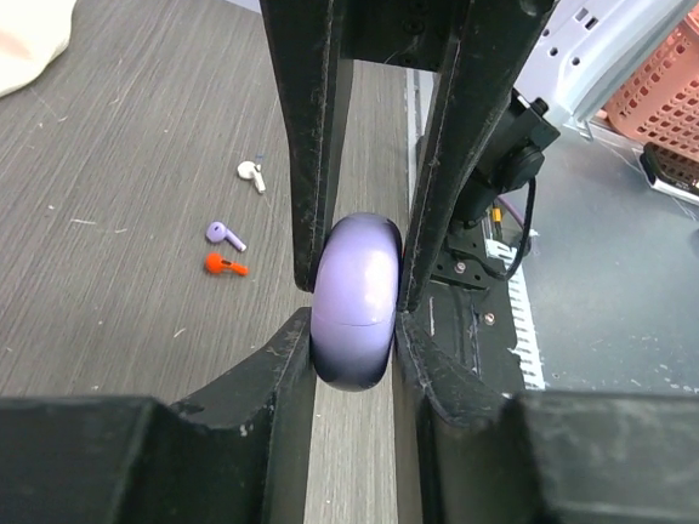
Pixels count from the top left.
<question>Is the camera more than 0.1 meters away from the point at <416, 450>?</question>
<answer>Nope.</answer>
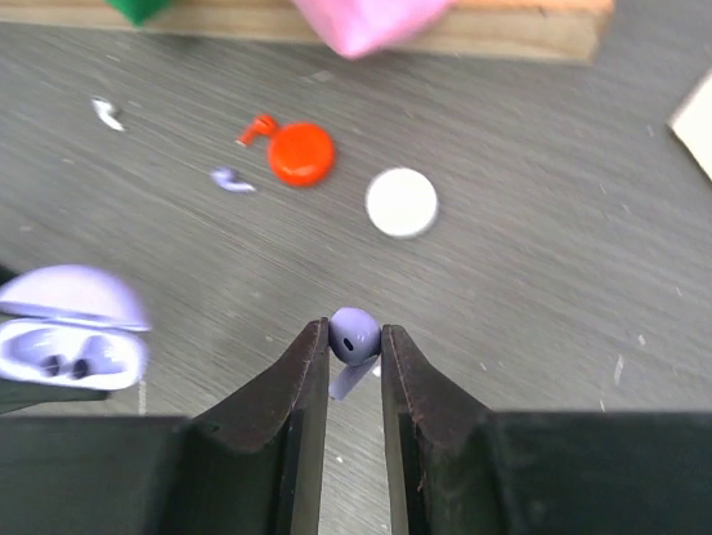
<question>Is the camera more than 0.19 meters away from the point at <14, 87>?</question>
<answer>Yep.</answer>
